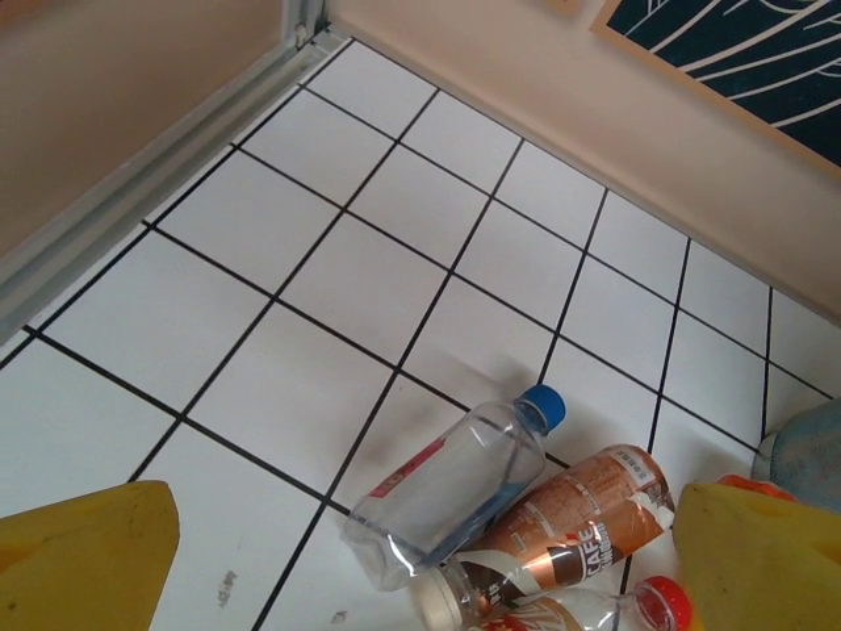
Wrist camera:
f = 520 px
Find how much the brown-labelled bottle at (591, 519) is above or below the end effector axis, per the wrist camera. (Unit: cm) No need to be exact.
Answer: 16 cm down
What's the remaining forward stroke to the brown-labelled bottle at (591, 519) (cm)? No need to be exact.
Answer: 14 cm
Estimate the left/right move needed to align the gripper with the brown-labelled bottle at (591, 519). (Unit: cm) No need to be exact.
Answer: 10 cm right
